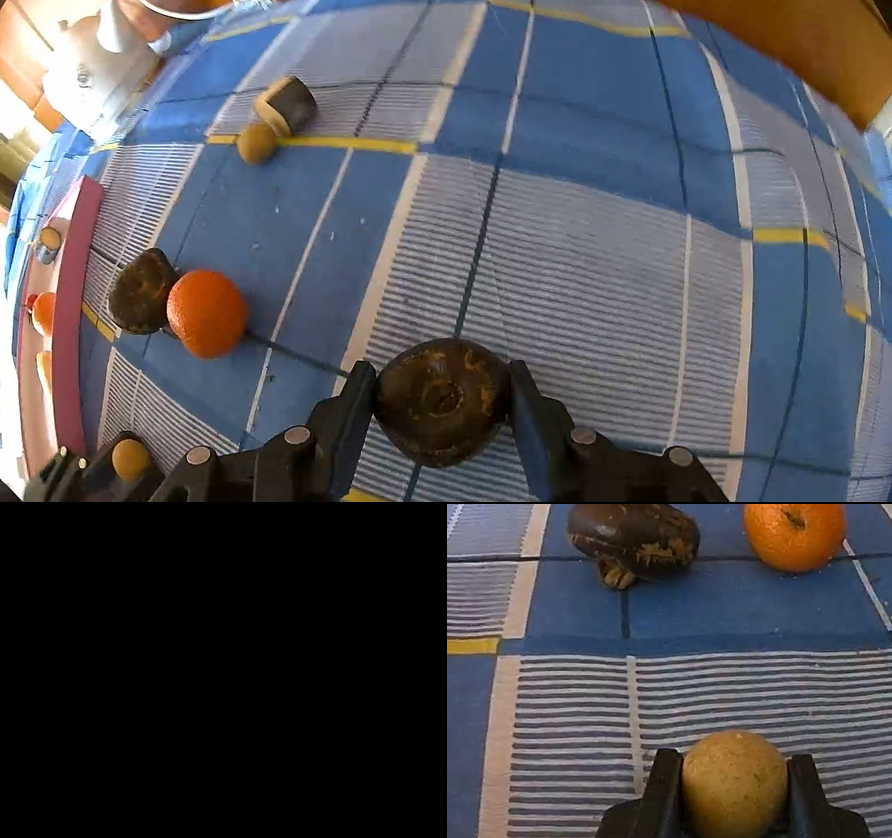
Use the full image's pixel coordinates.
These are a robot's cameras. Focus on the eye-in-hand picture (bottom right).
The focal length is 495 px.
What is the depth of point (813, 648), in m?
0.166
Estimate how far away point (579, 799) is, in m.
0.116
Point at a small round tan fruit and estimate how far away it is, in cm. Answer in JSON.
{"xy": [734, 786], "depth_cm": 10.4}
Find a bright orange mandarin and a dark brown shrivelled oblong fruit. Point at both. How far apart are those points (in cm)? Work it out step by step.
Bright orange mandarin: pixel (794, 520), depth ≈ 17.3 cm
Dark brown shrivelled oblong fruit: pixel (633, 536), depth ≈ 15.4 cm
Difference in the image plane ≈ 5.5 cm
Depth difference = 17.3 - 15.4 = 1.9 cm
Distance = sqrt(difference in the image plane^2 + depth difference^2) = sqrt(5.5^2 + 1.9^2) = 5.8 cm
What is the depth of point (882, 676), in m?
0.161
